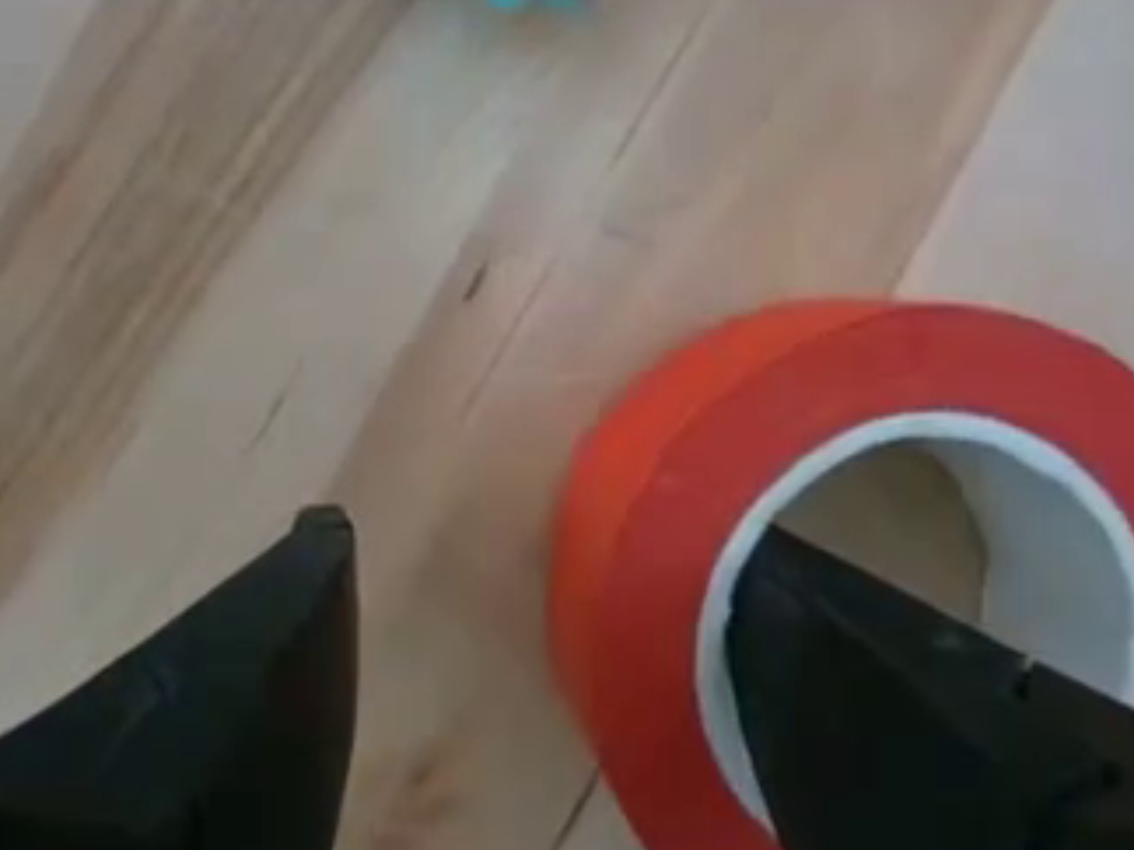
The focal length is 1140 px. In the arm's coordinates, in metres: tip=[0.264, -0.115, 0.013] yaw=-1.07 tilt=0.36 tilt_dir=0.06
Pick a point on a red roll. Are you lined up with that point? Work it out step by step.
Red roll: pixel (824, 379)
Going straight down, the gripper lands at: (478, 512)
Error right in the image ~ 0.024 m
Error up in the image ~ 0.017 m
Image right, in the arm's axes = (cos(yaw), sin(yaw)) = (cos(-1.07), sin(-1.07)) = (0.480, -0.877)
Image up, in the arm's axes = (-sin(yaw), cos(yaw)) = (0.877, 0.480)
Move = error right * image right + error up * image up = 0.024 * (0.480, -0.877) + 0.017 * (0.877, 0.480) = (0.026, -0.013) m
Goal = tip + move = (0.264, -0.115) + (0.026, -0.013) = (0.290, -0.128) m
Distance to move = sqrt(0.026**2 + (-0.013)**2) = 0.029 m
Lined up (within 0.02 m)? 0.029 >= 0.02, so no
